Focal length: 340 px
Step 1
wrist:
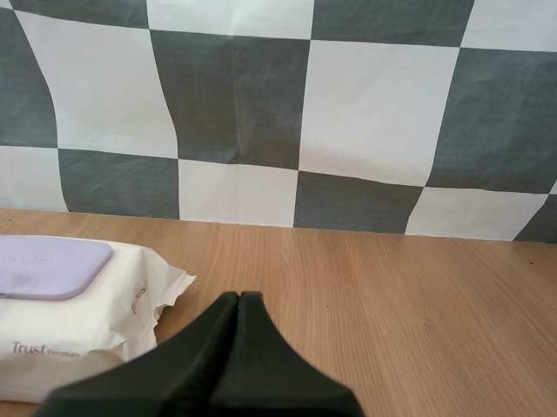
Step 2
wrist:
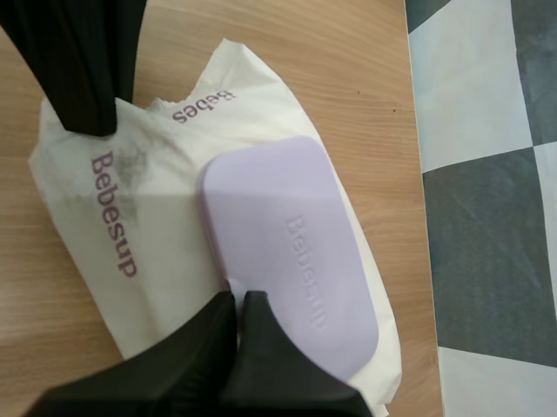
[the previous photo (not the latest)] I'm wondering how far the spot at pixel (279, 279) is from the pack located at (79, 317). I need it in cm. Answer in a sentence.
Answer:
The pack located at (79, 317) and the spot at pixel (279, 279) sit about 20.2 cm from each other.
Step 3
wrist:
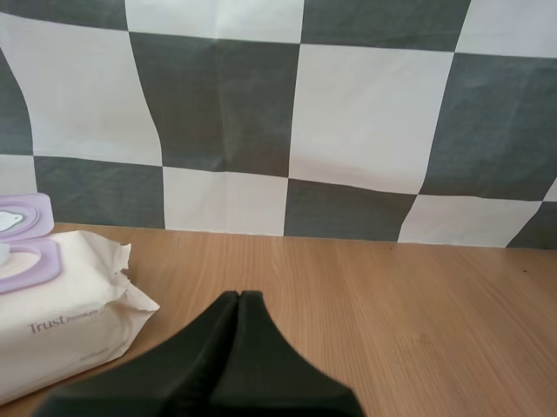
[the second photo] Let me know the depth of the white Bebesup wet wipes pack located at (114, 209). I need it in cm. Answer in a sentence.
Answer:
The camera's distance to the white Bebesup wet wipes pack located at (114, 209) comes out to 11.9 cm.
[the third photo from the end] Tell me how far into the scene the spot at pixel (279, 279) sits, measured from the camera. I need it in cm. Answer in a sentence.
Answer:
The estimated depth of the spot at pixel (279, 279) from the camera is 37.0 cm.
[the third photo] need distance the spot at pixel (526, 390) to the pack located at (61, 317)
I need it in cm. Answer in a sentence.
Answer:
The Euclidean distance from the spot at pixel (526, 390) to the pack located at (61, 317) measures 36.5 cm.
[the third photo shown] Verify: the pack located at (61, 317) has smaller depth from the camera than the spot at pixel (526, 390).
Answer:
Yes
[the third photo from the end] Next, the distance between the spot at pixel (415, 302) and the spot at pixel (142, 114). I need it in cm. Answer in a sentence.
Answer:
The direct distance between the spot at pixel (415, 302) and the spot at pixel (142, 114) works out to 37.3 cm.
